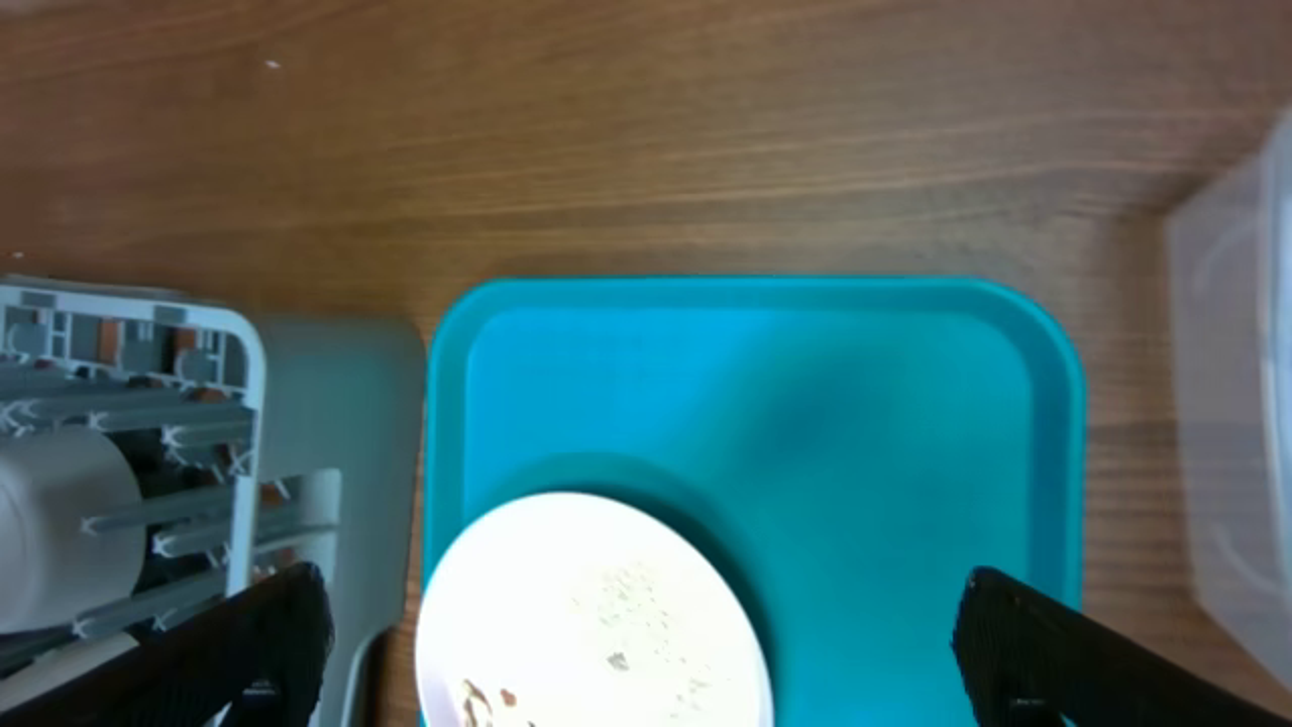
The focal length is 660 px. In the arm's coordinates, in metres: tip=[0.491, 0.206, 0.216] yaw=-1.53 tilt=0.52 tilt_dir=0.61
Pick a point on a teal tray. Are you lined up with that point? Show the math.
Teal tray: at (832, 417)
Where the gripper would land: (783, 436)
Offset right in the picture ≈ 0.022 m
Offset up in the picture ≈ 0.009 m
Picture right, in the arm's axes = (cos(yaw), sin(yaw)) = (cos(-1.53), sin(-1.53)) = (0.041, -0.999)
Picture up, in the arm's axes = (-sin(yaw), cos(yaw)) = (0.999, 0.041)
Move = offset right × picture right + offset up × picture up = 0.022 × (0.041, -0.999) + 0.009 × (0.999, 0.041) = (0.010, -0.022) m
Target = tip + move = (0.491, 0.206) + (0.010, -0.022) = (0.501, 0.184) m
Length of the move = √(0.010² + (-0.022)²) = 0.024 m
Lined up (within 0.02 m)? 0.024 ≥ 0.02, so no
